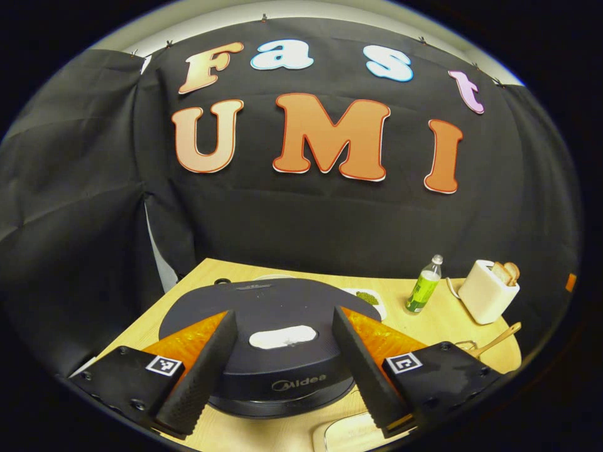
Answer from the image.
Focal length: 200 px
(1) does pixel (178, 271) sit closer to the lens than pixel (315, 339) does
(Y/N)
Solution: N
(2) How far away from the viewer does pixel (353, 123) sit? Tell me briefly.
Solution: Maybe 53.9 cm.
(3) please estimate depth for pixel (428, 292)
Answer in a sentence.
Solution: The camera is 44.5 cm from pixel (428, 292).
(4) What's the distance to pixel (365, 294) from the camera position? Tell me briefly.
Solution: Looks like 58.6 cm.
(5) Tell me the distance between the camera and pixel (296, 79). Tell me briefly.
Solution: 50.2 cm from the camera.
